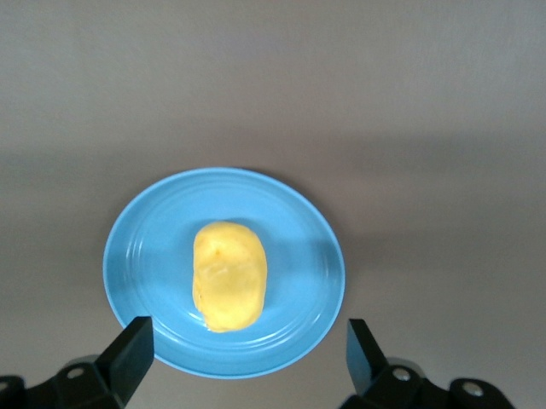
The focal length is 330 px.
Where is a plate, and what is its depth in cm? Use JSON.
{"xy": [148, 251], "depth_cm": 27.9}
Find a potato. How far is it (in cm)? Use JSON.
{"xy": [230, 263], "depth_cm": 24.1}
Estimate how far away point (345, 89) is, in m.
0.245
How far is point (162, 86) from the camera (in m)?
0.244
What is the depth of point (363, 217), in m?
0.275
